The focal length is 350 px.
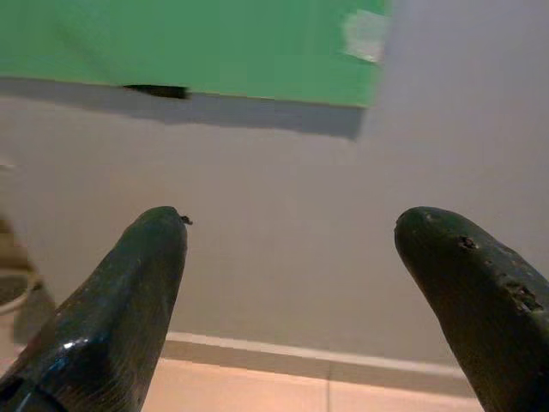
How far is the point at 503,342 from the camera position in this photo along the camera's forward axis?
64 millimetres

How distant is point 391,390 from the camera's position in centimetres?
78.4

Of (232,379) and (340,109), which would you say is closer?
(340,109)

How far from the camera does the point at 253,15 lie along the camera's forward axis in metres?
0.361

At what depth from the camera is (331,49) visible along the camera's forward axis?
37.3 cm

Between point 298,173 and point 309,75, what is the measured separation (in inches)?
5.50

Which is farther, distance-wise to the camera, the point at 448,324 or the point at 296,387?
the point at 296,387

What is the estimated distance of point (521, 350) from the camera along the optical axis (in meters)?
0.060

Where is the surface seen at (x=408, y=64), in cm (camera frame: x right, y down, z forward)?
(14.8, -15.3, 38.2)

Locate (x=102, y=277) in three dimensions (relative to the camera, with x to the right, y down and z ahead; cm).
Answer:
(-3.2, 1.4, 6.4)

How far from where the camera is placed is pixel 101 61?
41.4cm

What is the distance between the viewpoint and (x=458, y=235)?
0.077 m

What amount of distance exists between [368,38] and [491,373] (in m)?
0.366

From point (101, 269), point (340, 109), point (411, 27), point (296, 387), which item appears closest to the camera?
point (101, 269)

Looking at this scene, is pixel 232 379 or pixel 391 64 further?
pixel 232 379

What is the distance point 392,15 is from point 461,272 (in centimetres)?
35.6

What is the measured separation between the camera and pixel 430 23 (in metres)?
0.357

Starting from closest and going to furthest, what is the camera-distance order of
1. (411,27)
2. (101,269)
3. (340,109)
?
(101,269), (411,27), (340,109)

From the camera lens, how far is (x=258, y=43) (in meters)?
0.377

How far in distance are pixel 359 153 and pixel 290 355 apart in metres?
0.521

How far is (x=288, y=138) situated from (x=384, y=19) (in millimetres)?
172

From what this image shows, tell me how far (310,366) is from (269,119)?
0.598 m

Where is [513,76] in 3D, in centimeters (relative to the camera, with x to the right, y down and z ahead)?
(26.3, -13.9, 38.2)
